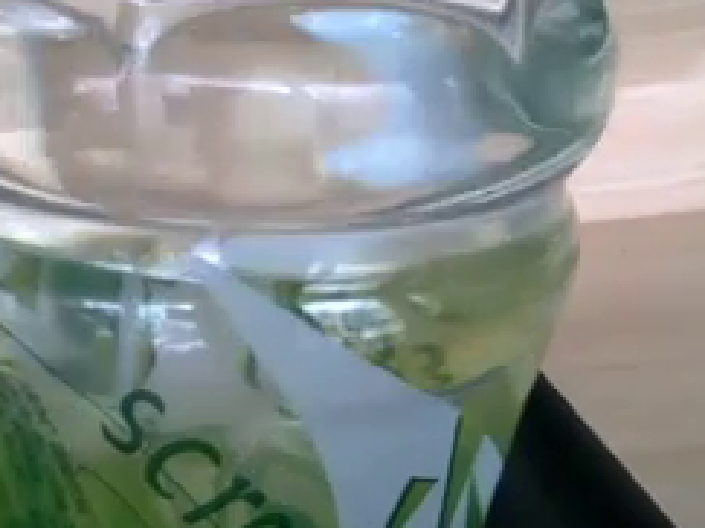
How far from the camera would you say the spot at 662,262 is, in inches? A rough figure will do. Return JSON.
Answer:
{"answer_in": 20}
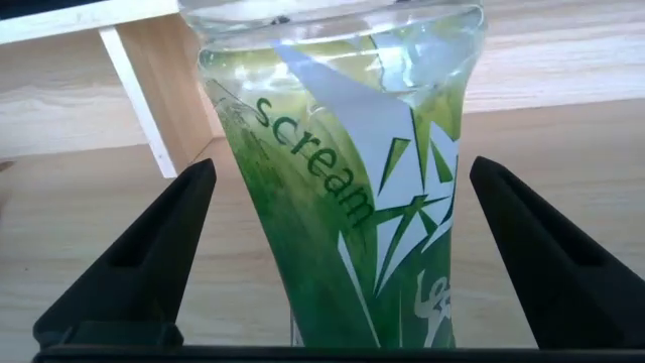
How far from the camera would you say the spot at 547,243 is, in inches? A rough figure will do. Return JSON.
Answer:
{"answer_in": 3}
